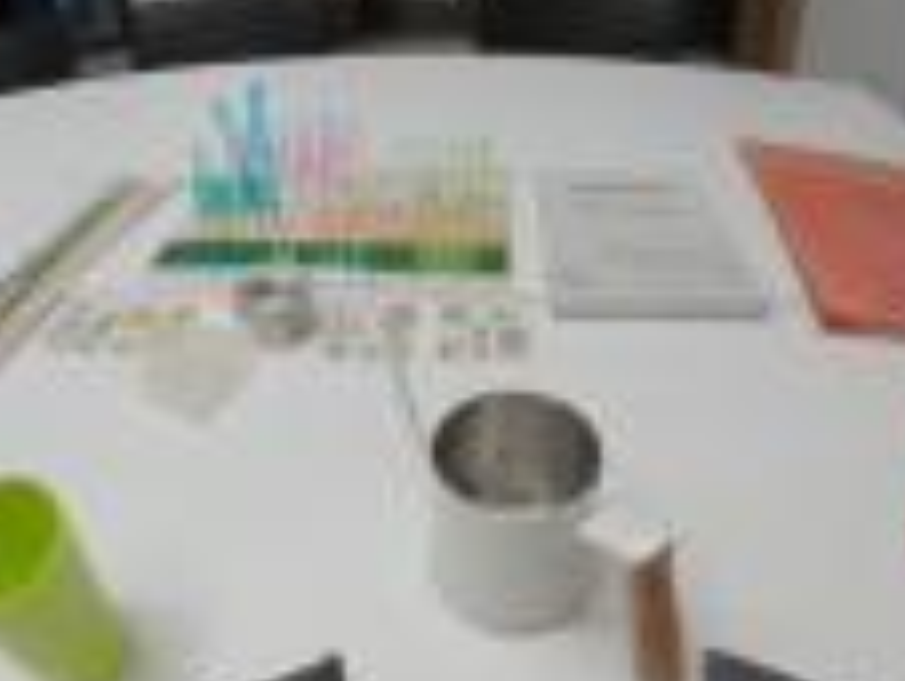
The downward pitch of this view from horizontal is 37 deg.
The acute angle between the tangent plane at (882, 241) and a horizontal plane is 1 deg.
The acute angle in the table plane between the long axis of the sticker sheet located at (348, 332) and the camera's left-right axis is 0 deg.
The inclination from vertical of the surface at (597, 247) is 89 deg.
